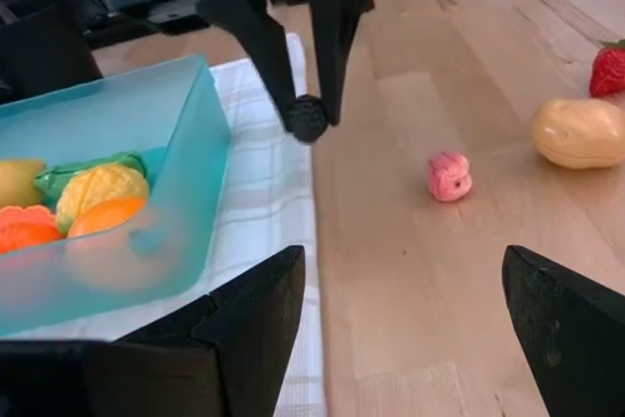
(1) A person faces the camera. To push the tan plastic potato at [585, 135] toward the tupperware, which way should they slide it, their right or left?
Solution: right
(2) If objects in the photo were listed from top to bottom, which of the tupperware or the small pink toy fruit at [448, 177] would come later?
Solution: the small pink toy fruit
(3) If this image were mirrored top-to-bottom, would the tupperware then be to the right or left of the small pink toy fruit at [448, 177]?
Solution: left
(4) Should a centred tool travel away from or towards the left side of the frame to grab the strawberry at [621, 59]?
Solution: away from
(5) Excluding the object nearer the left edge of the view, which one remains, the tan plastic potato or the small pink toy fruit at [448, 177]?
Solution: the tan plastic potato
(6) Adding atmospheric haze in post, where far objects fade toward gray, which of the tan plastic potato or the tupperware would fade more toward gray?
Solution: the tupperware
